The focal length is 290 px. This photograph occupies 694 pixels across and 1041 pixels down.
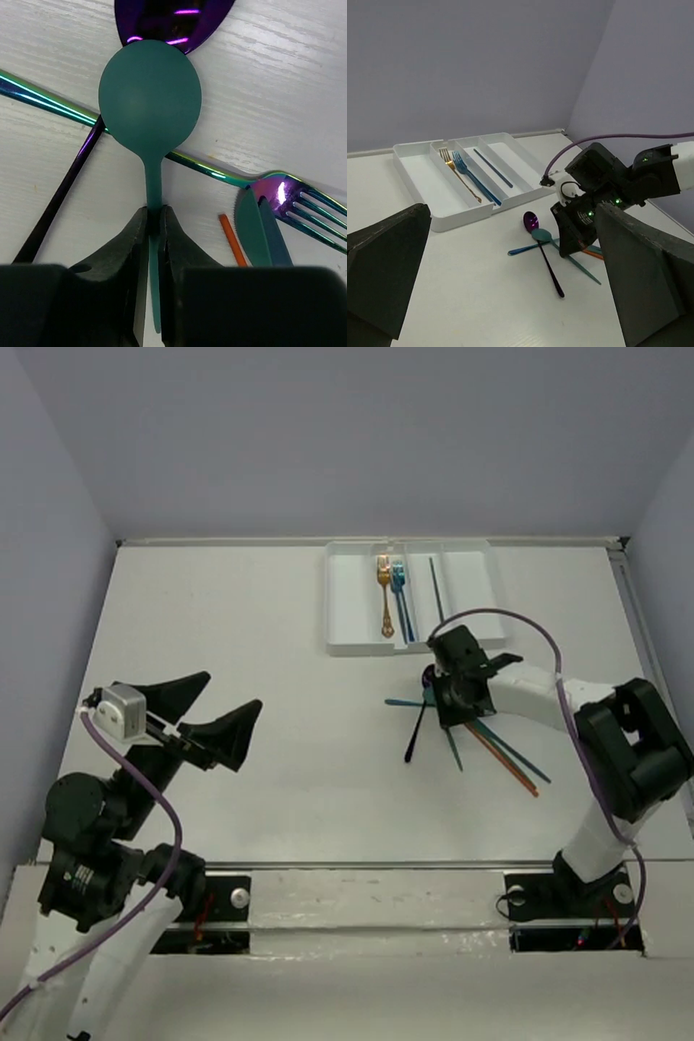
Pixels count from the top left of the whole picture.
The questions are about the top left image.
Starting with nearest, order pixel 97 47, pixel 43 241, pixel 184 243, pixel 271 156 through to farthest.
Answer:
pixel 184 243, pixel 97 47, pixel 271 156, pixel 43 241

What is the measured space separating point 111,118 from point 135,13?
0.135ft

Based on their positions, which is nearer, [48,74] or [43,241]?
[48,74]

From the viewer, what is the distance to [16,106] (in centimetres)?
12.8

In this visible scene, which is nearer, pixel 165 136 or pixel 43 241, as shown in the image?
pixel 165 136

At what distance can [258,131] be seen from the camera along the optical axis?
133 mm

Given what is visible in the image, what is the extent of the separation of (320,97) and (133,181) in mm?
94

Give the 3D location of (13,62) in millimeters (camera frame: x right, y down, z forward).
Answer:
(-68, -48, 120)

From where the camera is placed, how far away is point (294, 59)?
0.120m

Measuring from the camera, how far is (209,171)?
139mm

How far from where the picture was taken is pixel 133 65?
0.113m

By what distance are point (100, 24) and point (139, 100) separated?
35mm

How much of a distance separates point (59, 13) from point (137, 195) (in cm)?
8.7

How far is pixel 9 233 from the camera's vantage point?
0.519ft

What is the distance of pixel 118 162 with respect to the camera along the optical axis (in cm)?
14.0

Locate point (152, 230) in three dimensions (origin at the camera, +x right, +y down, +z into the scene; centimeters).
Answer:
(-0.8, 2.2, 10.8)

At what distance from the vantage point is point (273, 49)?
118 millimetres
